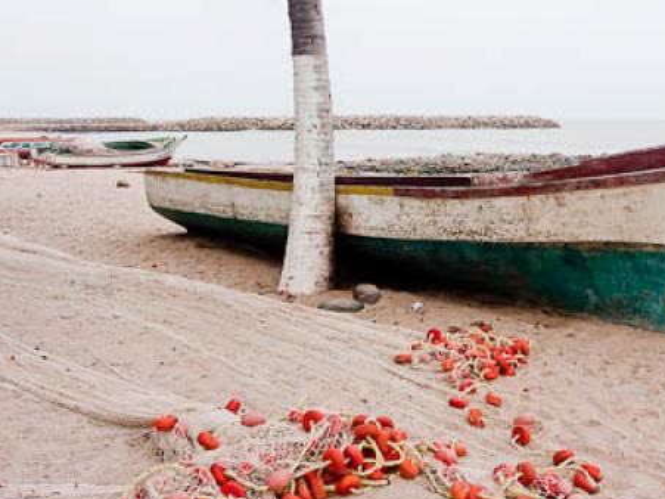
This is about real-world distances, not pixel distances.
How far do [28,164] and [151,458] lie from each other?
67.2ft

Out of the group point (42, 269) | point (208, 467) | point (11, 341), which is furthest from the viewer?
point (42, 269)

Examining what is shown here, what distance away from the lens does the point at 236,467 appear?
8.91ft

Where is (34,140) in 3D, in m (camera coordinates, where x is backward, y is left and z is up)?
(-27.82, 11.74, 4.37)

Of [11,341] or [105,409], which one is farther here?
[11,341]

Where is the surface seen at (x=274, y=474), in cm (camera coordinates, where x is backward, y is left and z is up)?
(-268, 21, -86)

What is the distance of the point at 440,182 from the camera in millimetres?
7051

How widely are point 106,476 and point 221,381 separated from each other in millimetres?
1125

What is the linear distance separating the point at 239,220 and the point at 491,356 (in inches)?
152

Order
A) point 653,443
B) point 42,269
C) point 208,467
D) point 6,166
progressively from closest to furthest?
point 208,467 < point 653,443 < point 42,269 < point 6,166

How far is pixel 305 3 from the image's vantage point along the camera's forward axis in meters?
6.00

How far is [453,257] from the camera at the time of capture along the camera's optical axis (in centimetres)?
560

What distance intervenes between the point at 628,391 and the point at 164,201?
20.2 feet

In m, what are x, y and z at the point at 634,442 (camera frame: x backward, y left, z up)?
(-3.40, -1.56, -0.99)

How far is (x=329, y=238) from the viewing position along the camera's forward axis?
6193 millimetres

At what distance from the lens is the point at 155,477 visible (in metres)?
2.67

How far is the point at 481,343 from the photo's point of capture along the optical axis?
4.65 m

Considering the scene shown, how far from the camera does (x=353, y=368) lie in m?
4.26

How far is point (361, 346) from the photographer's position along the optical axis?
184 inches

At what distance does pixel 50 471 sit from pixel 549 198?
11.6 ft

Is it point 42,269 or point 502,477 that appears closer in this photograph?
point 502,477

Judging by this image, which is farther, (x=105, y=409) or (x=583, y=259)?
(x=583, y=259)

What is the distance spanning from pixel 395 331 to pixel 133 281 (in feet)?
7.61
